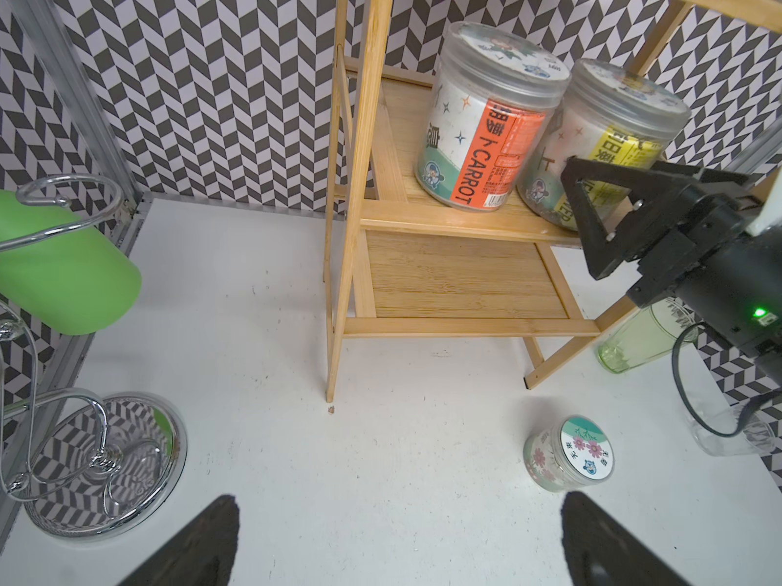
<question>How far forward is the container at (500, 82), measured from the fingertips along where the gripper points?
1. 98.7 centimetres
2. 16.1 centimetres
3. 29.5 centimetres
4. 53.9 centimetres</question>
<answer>2</answer>
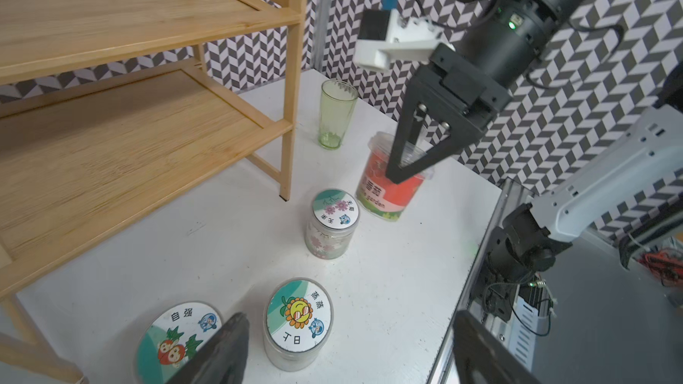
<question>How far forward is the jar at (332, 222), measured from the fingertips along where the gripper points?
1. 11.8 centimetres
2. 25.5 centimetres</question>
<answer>2</answer>
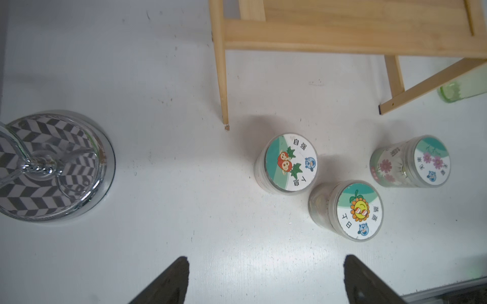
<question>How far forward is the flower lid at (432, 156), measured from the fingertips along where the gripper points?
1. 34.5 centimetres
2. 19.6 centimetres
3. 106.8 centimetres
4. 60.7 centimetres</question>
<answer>2</answer>
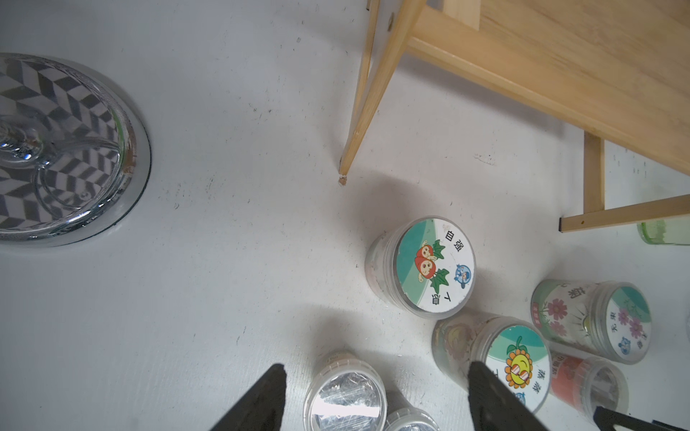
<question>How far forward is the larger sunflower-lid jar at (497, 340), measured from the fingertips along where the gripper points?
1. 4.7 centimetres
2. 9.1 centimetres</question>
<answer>2</answer>
